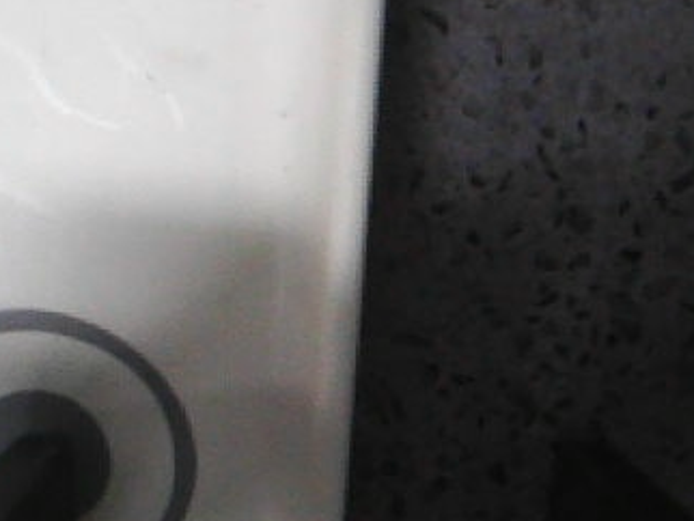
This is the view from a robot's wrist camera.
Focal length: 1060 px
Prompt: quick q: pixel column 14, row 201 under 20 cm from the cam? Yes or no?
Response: Yes.

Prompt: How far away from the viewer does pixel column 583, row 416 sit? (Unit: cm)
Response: 12.3 cm.

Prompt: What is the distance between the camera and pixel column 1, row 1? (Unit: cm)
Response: 11.0 cm.

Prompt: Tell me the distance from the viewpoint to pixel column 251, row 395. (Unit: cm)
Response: 12.0 cm.

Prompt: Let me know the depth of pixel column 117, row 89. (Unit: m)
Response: 0.112 m.

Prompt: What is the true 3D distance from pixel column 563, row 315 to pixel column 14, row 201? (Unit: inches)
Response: 2.4 in.

